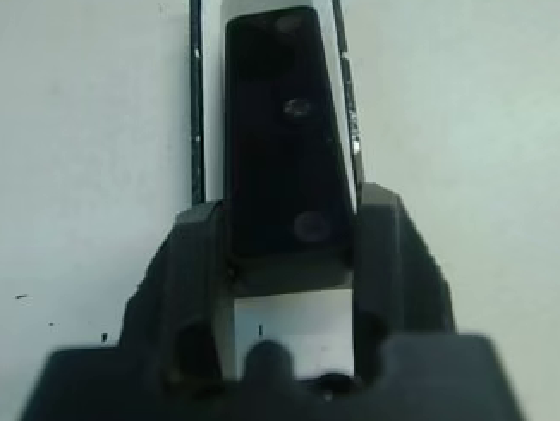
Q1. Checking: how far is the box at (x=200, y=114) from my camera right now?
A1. Approximately 15 cm.

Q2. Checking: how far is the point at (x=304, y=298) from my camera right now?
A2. Approximately 15 cm.

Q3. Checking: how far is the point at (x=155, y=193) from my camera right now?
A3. Approximately 17 cm.

